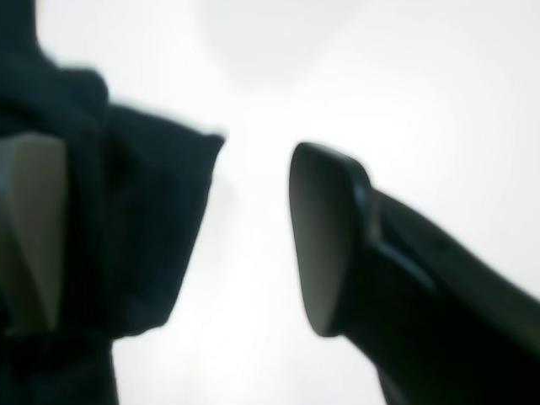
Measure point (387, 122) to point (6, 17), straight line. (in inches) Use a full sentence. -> Point (6, 17) lies at a distance from point (387, 122) of about 8.0 inches.
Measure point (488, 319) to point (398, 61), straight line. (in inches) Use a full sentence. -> Point (398, 61) lies at a distance from point (488, 319) of about 9.5 inches.
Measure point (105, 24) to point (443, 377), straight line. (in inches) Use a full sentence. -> Point (443, 377) lies at a distance from point (105, 24) of about 6.7 inches.
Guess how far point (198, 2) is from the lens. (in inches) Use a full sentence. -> In camera coordinates, point (198, 2) has a depth of 8.1 inches.
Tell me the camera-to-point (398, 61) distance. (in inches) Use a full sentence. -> The range from the camera to point (398, 61) is 11.2 inches.
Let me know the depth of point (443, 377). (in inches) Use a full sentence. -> The camera sees point (443, 377) at a depth of 2.8 inches.
